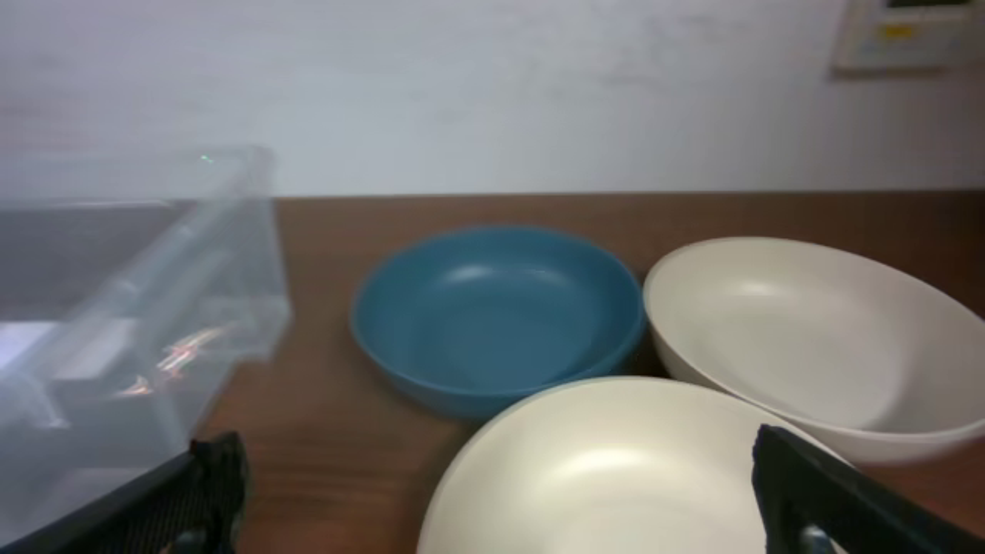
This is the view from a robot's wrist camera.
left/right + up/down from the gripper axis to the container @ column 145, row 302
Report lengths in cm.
Left 17.3 cm, down 4.5 cm.
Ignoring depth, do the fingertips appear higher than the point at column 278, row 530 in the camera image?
Yes.
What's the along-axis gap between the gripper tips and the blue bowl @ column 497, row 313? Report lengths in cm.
About 28.6 cm.
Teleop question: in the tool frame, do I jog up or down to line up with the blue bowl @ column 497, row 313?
Down.
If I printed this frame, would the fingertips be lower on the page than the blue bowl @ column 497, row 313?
Yes.
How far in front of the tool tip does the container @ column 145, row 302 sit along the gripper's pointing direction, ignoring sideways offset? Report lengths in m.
About 0.148 m.
